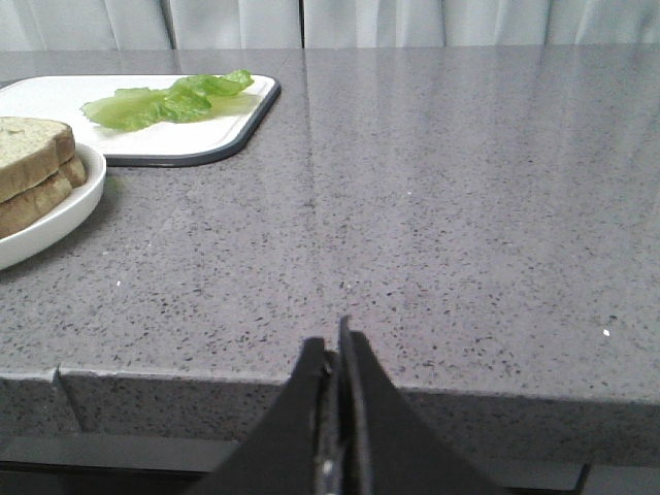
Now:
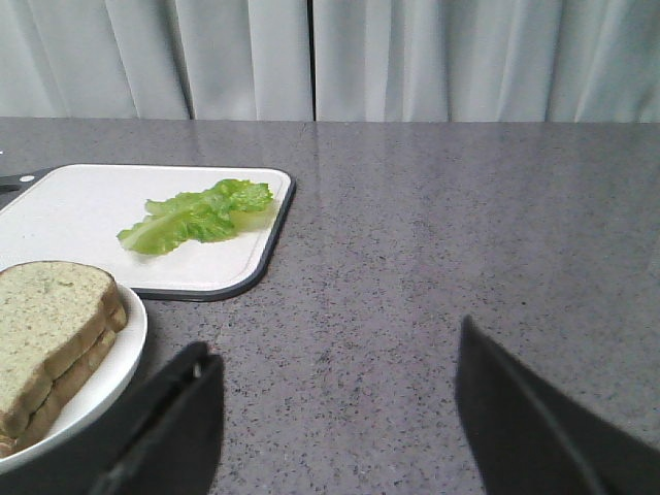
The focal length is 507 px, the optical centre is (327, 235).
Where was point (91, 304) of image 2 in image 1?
[40, 142]
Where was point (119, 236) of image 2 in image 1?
[83, 108]
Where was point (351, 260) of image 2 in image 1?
[339, 137]
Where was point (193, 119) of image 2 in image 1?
[175, 49]
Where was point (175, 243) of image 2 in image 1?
[146, 123]
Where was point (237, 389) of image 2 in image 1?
[208, 228]
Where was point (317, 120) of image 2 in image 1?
[305, 47]
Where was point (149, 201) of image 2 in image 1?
[119, 89]
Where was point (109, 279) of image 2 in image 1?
[65, 127]
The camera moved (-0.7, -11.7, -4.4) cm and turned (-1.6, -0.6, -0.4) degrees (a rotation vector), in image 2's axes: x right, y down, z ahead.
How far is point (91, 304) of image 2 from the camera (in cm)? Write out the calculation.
In image 1: (40, 142)
Lens distortion: small
Without the rotation = (40, 142) rotated by (1.6, 0.6, 0.4) degrees = (46, 126)
Shift in y = 126 − 304 = -178 px
Pixels from centre = 126 − 235 = -109 px
Depth = (focal length × move down − pixels from centre × move ahead) / shift = (507 × (-11.7) − (-109) × (-4.4)) / (-178) = (-5931.9 − 479.6) / (-178) = -6411.5 / (-178) = 36.0 cm
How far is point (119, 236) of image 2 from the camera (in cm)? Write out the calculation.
In image 1: (83, 108)
Lens distortion: small
Without the rotation = (83, 108) rotated by (1.6, 0.6, 0.4) degrees = (89, 92)
Shift in y = 92 − 236 = -144 px
Pixels from centre = 92 − 235 = -143 px
Depth = (focal length × move down − pixels from centre × move ahead) / shift = (507 × (-11.7) − (-143) × (-4.4)) / (-144) = (-5931.9 − 629.2) / (-144) = -6561.1 / (-144) = 45.6 cm
